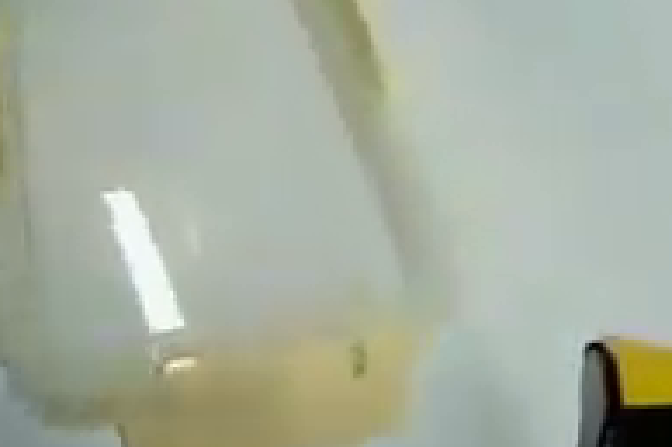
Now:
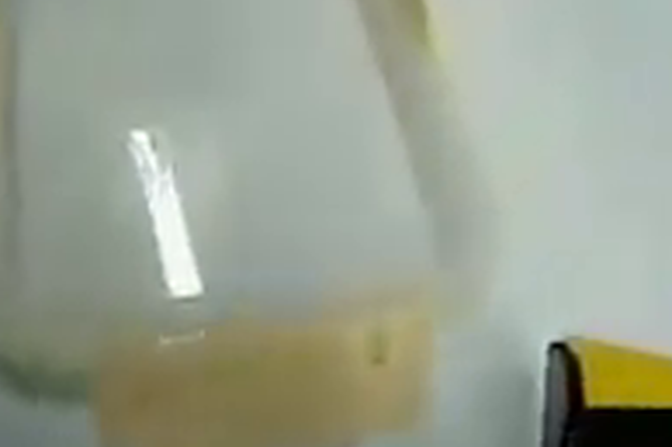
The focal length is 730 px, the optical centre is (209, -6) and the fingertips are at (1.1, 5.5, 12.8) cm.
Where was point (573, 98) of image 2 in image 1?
[523, 129]
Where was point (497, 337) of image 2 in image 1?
[470, 347]
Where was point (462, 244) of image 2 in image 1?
[431, 265]
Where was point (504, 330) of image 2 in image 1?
[476, 340]
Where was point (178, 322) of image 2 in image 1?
[180, 348]
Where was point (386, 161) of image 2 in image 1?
[354, 196]
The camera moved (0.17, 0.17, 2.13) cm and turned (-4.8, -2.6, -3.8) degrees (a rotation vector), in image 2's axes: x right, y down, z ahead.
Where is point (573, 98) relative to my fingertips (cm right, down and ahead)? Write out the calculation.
Match in image 1: (523, 129)
Lens distortion: too large to triangulate
Depth ≈ 17.5 cm
Right of the camera ≈ 9.6 cm
Down from the camera ≈ 2.8 cm
Offset = (right, down, depth) - fingertips = (9.6, 2.8, 17.5) - (1.1, 5.5, 12.8) = (8.5, -2.7, 4.7) cm
Would the fingertips close on that exact spot? no
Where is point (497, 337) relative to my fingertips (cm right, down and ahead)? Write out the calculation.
Match in image 1: (470, 347)
Lens distortion: too large to triangulate
Depth ≈ 13.4 cm
Right of the camera ≈ 6.1 cm
Down from the camera ≈ 7.3 cm
Offset = (right, down, depth) - fingertips = (6.1, 7.3, 13.4) - (1.1, 5.5, 12.8) = (5.0, 1.8, 0.6) cm
Would the fingertips close on that exact spot? maybe
